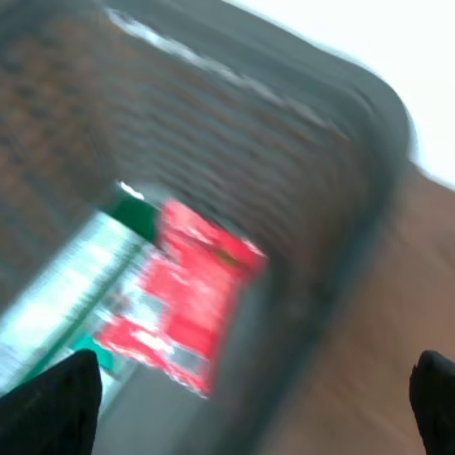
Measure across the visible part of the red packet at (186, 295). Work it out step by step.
True size ≈ 15.7 cm
Edges: (152, 365), (220, 230)
Apparent size = √((220 - 152)² + (365 - 230)²) = 151 px
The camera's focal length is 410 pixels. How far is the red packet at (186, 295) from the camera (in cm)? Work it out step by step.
Depth = focal length · true size / apparent size = 410 · 15.7 / 151 = 42.6 cm
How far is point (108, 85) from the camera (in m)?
0.373
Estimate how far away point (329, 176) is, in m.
0.319
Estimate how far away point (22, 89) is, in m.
0.314
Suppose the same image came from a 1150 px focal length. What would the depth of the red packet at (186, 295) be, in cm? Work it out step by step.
Depth = focal length · true size / apparent size = 1150 · 15.7 / 151 = 119.6 cm
